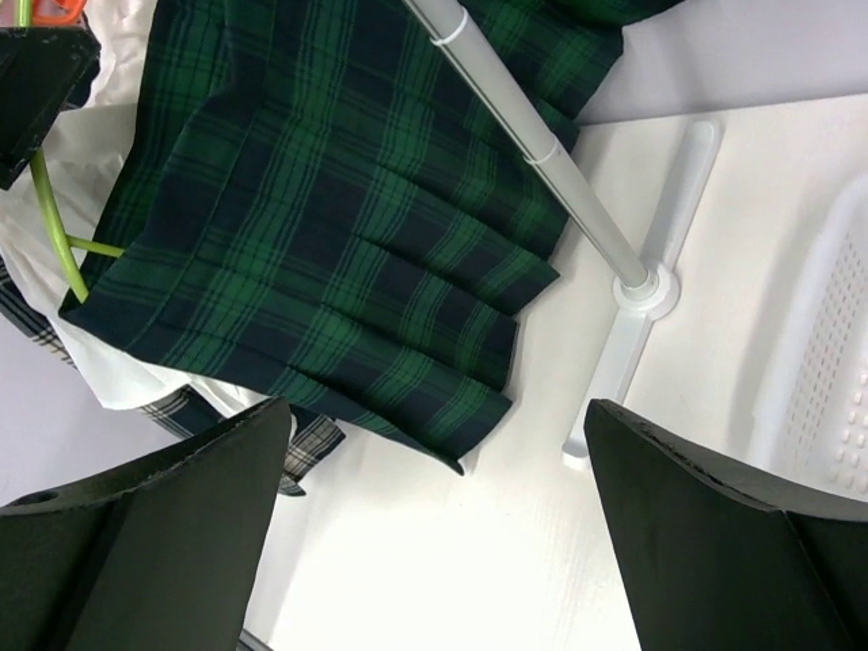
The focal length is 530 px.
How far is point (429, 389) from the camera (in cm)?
39.0
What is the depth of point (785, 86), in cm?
38.5
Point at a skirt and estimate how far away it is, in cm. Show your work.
Location: (360, 288)
Endpoints: (136, 133), (554, 280)
Size in pixels = √((554 − 136)² + (280 − 133)²) = 443 px
Real size ≈ 30.5 cm
Depth = focal length × real size / size in pixels = 530 × 30.5 / 443 = 36.5 cm
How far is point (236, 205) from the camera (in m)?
0.309
